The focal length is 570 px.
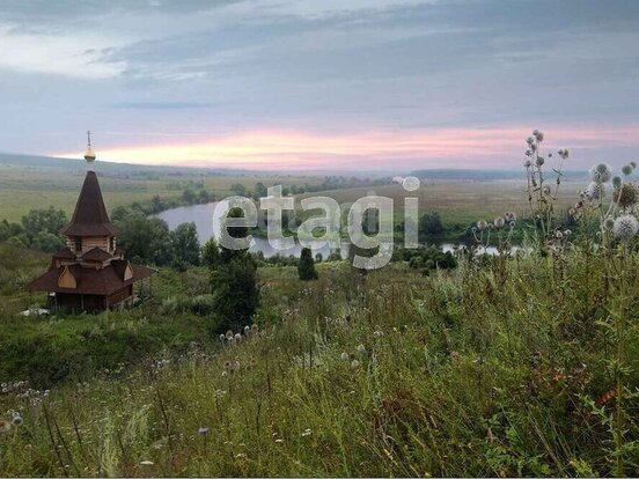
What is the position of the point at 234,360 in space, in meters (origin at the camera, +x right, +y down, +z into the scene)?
(-0.66, 0.94, 4.45)

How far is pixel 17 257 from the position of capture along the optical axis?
4.83 metres

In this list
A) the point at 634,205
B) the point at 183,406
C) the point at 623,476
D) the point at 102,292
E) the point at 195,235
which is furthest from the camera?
the point at 195,235

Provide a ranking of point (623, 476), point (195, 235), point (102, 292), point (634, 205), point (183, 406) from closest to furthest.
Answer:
point (623, 476), point (634, 205), point (183, 406), point (102, 292), point (195, 235)

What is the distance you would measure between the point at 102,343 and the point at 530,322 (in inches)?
151

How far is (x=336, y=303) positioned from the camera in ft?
18.0

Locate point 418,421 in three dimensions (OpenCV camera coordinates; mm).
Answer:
(460, 847, 2654)

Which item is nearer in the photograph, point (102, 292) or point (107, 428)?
point (107, 428)

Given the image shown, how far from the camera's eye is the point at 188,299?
5.76 m

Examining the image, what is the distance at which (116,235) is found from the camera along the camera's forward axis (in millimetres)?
4833

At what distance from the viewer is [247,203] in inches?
213

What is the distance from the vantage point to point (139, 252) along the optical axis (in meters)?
4.96

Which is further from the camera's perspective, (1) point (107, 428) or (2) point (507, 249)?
(2) point (507, 249)

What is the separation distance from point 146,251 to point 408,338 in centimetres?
251

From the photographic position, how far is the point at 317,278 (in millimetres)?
5742

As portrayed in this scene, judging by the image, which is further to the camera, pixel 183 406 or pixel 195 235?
pixel 195 235

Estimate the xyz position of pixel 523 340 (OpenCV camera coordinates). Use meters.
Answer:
(1.06, 0.53, 2.97)

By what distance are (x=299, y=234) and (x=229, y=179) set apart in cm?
79

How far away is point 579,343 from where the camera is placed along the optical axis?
2708mm

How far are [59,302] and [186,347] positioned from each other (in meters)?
1.57

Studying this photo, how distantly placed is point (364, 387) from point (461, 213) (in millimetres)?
2447

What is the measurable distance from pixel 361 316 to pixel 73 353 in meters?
2.87

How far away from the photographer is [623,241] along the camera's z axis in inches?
97.3
